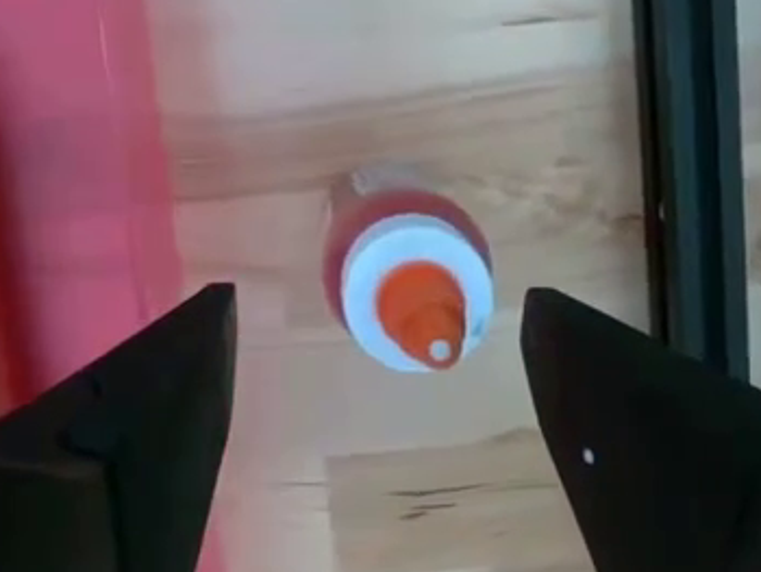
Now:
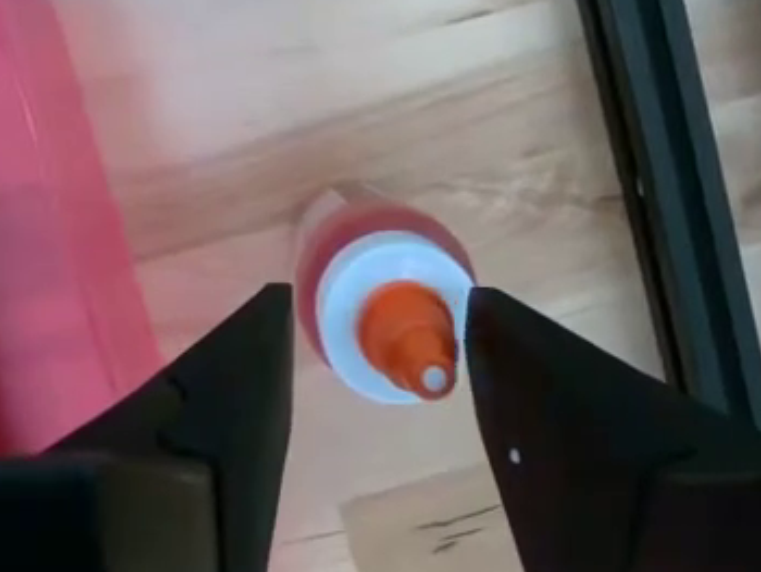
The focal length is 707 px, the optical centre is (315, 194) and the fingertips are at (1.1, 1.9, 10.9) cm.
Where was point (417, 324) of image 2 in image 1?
[432, 301]
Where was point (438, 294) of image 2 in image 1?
[454, 278]
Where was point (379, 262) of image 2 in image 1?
[405, 240]
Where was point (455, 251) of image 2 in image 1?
[478, 242]
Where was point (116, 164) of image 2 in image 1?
[170, 108]
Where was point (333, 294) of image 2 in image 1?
[359, 263]
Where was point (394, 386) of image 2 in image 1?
[404, 354]
